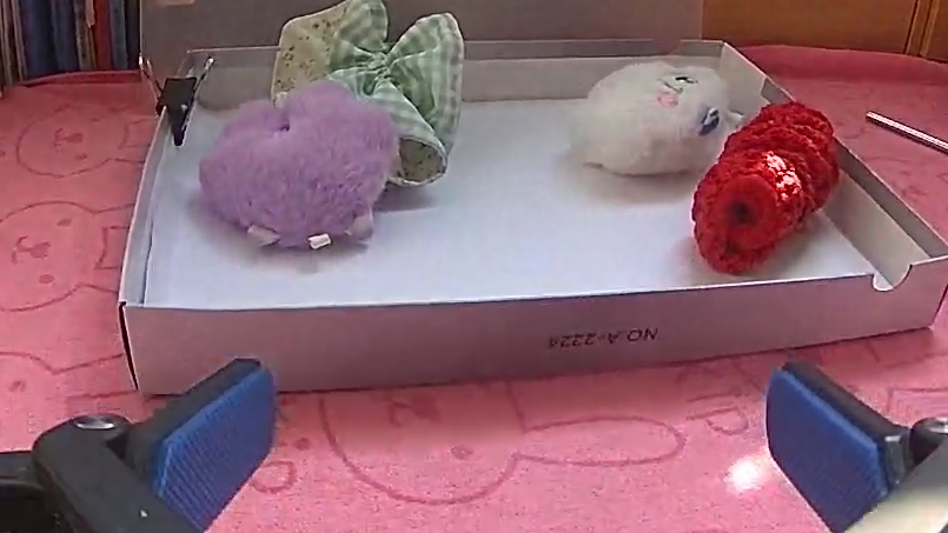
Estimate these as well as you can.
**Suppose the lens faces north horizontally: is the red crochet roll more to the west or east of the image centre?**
East

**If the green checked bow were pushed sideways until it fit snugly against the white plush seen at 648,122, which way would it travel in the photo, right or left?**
Right

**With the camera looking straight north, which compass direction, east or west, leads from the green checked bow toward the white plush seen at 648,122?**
East

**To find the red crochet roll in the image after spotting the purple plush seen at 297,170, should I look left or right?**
Right

